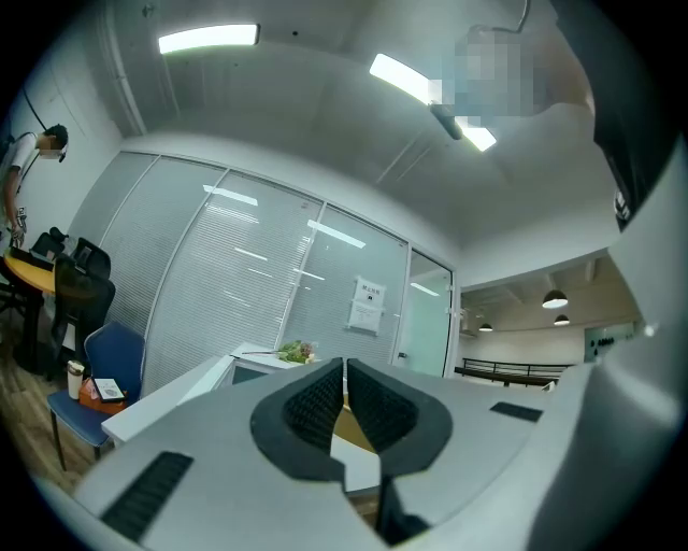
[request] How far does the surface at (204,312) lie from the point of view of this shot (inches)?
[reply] Roughly 43.9 in.
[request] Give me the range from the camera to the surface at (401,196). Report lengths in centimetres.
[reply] The depth is 220.8 cm.
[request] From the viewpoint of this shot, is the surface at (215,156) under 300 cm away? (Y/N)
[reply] Y
